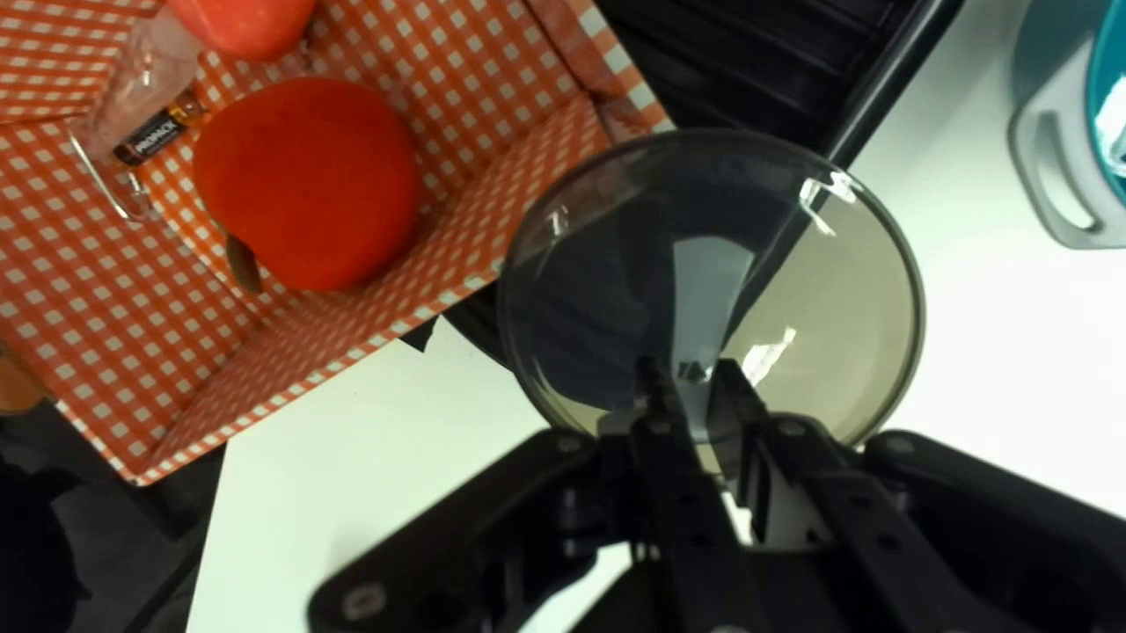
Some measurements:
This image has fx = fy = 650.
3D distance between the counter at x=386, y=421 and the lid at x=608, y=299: 26.5 cm
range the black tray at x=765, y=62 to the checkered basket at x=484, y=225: 13.9 cm
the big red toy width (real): 7.5 cm
